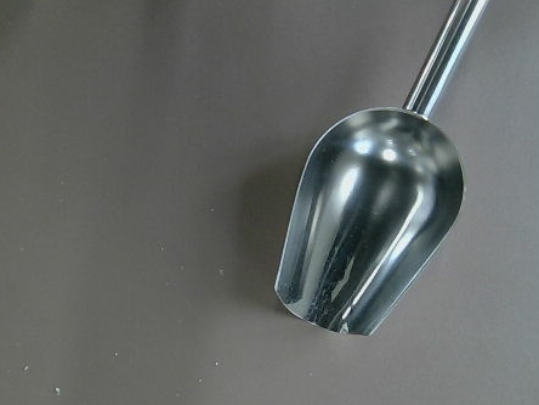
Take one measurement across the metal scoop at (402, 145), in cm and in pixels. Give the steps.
True size ≈ 7.7 cm
Endpoints: (336, 123), (459, 164)
Apparent size = √((459 − 336)² + (164 − 123)²) = 130 px
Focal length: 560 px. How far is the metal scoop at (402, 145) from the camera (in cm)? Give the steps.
Depth = focal length × true size / apparent size = 560 × 7.7 / 130 = 33.2 cm
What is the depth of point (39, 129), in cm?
38.9
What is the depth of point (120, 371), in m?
0.39
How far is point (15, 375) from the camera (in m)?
0.39
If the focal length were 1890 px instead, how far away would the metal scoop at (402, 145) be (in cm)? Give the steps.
Depth = focal length × true size / apparent size = 1890 × 7.7 / 130 = 111.9 cm
